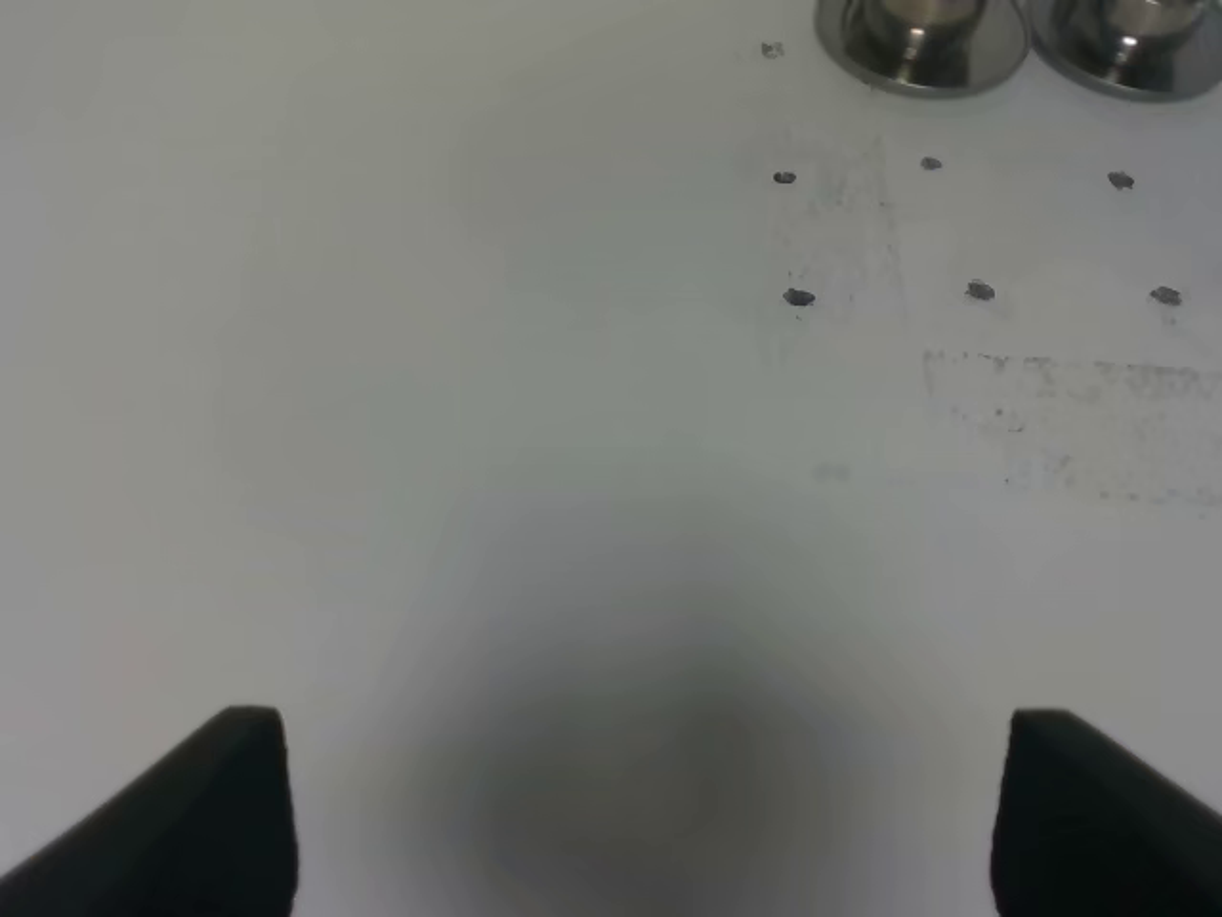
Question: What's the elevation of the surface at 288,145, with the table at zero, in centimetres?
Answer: 0 centimeters

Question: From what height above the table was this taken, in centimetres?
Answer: 31 centimeters

